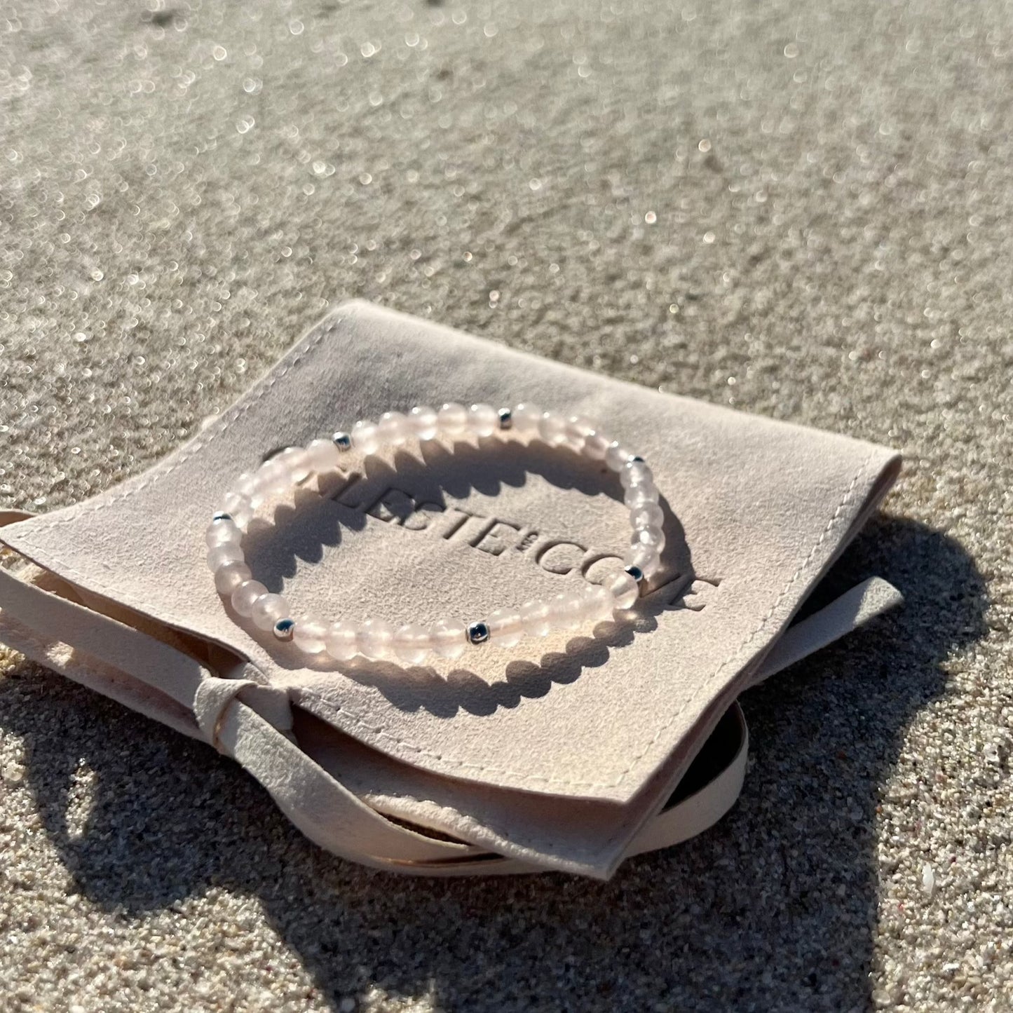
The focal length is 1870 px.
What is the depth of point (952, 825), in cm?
24.2
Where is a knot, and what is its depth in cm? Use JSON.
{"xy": [246, 694], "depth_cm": 23.8}
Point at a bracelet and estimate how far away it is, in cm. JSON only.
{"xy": [445, 630], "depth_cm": 24.7}
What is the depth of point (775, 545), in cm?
26.0
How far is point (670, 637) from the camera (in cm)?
24.8
